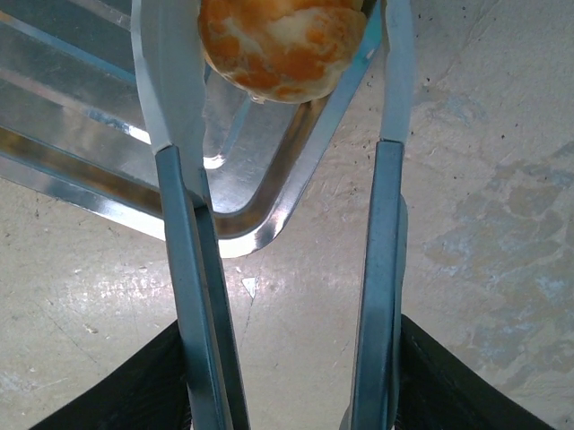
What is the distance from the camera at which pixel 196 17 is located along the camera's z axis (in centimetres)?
11.9

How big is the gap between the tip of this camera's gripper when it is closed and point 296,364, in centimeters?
14.7

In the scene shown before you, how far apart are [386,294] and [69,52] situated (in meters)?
0.169

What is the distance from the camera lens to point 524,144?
0.186 m

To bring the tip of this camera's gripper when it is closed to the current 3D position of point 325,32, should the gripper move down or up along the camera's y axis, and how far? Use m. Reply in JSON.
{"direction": "up", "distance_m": 0.093}

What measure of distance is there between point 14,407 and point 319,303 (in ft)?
0.679

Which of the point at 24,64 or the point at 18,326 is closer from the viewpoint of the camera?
the point at 24,64

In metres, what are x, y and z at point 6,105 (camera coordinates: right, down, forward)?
(-0.130, -0.050, 0.161)

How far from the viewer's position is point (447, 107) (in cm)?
17.7

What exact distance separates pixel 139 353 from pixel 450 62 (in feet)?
0.587

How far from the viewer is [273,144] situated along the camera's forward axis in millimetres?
176

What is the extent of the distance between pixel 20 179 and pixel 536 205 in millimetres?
277

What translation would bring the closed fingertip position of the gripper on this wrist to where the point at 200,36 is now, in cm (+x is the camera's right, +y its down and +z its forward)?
(-3.1, -9.3, 2.4)

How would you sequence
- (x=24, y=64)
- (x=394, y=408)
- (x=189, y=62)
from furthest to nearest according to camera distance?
(x=24, y=64)
(x=189, y=62)
(x=394, y=408)

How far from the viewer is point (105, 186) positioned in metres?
0.173

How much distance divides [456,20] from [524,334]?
201 millimetres

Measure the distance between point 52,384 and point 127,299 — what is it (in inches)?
3.25

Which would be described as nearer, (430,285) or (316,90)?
(316,90)

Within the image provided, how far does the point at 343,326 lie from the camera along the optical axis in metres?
0.219

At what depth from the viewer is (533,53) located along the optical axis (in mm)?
170

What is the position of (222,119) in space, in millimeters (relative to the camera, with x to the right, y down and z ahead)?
(-31, -45, 170)

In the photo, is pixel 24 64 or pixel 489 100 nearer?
pixel 24 64

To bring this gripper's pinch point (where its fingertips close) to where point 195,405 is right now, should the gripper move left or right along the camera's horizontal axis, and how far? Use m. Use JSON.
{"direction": "left", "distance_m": 0.021}

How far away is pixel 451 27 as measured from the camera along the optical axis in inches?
6.45

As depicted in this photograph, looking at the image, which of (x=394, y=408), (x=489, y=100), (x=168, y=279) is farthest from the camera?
(x=168, y=279)

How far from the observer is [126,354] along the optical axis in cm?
21.5

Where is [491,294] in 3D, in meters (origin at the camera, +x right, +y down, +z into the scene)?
(0.129, 0.051, 0.219)
